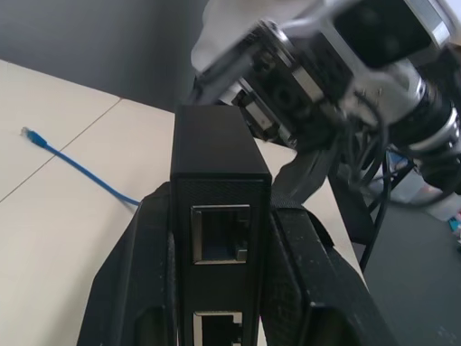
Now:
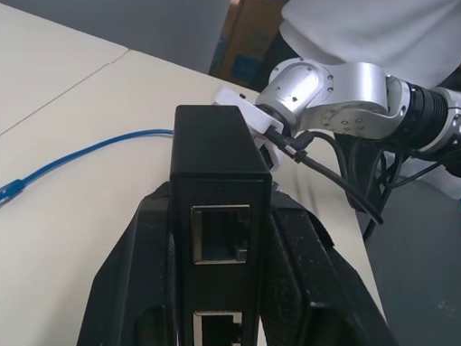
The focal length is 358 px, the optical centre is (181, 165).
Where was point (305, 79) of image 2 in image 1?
moved
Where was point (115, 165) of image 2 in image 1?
[103, 212]
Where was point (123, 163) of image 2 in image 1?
[111, 210]
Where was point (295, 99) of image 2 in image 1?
moved
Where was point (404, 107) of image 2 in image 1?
moved
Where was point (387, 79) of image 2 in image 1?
moved
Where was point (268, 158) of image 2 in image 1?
hidden
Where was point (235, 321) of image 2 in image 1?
on the gripper
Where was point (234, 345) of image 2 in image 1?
on the gripper
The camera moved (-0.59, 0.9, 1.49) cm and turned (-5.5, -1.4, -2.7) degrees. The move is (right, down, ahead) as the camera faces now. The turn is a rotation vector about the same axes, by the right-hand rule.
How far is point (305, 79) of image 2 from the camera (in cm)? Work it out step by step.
Same point in image 1: it moved, so can't triangulate
Depth ≈ 31.1 cm
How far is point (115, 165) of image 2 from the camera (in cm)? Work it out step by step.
Same point in image 1: (103, 212)
Lens distortion: small
With the camera's turn undone = (103, 212) rotated by (5.5, 1.4, 2.7) degrees = (111, 174)
Shift in y = 174 - 165 = 9 px, too small to triangulate
Depth ≈ 35.7 cm
